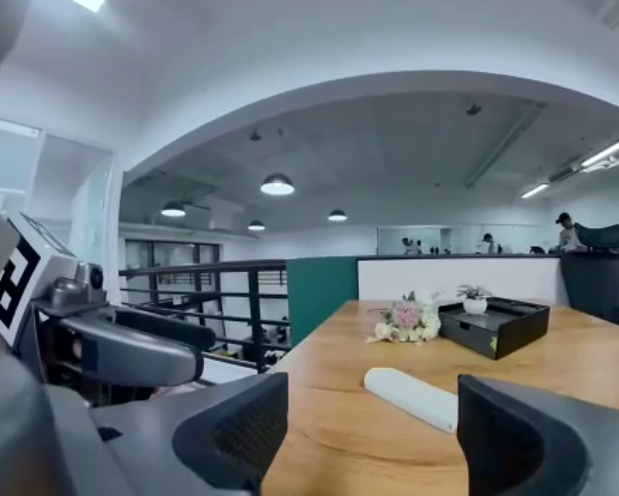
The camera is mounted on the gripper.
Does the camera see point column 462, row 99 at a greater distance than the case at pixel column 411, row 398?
yes
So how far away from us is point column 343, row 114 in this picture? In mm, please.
It's 3166 millimeters away.
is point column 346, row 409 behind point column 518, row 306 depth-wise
no
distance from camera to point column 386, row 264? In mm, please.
972 millimeters or so.
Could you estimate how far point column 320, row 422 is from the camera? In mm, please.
The camera is 237 millimeters from point column 320, row 422.
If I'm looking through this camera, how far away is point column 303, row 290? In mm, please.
It's about 1214 millimeters away.
